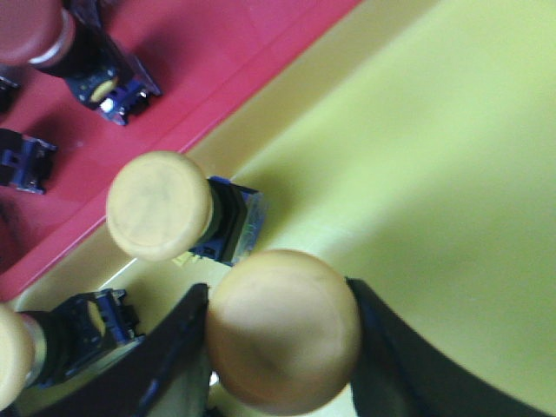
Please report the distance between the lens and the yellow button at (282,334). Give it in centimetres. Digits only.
9.6

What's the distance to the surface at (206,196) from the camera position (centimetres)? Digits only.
14.2

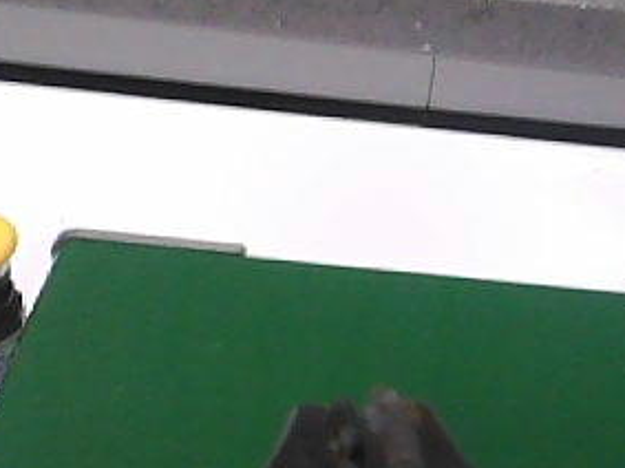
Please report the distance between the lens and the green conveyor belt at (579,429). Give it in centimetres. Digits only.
38.9

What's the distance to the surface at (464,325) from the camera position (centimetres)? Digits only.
42.6

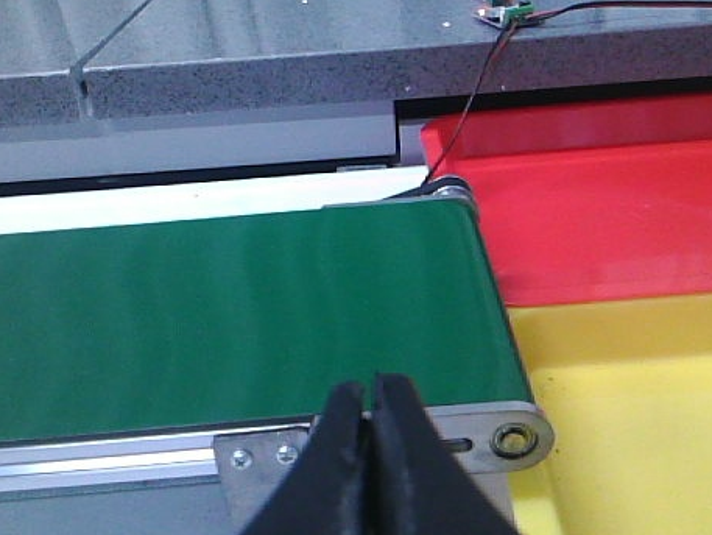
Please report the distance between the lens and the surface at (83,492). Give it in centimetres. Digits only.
27.8

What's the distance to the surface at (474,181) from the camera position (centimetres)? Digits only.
55.7

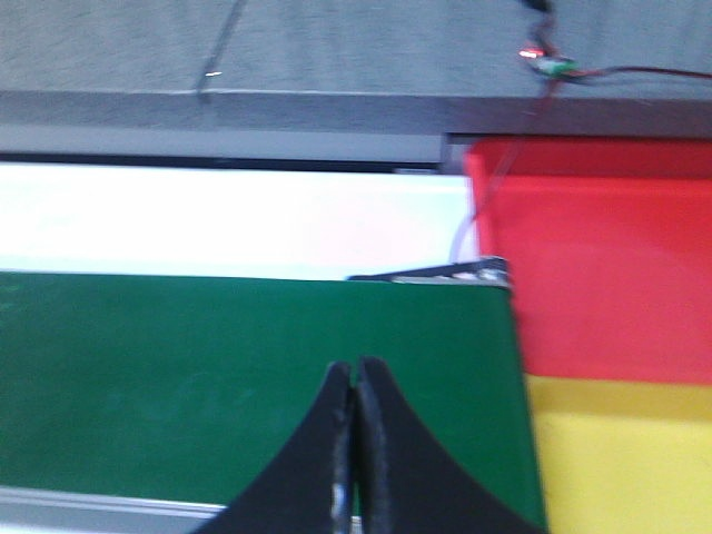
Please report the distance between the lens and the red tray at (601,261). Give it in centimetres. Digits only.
46.6

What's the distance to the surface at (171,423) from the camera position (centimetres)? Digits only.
31.1

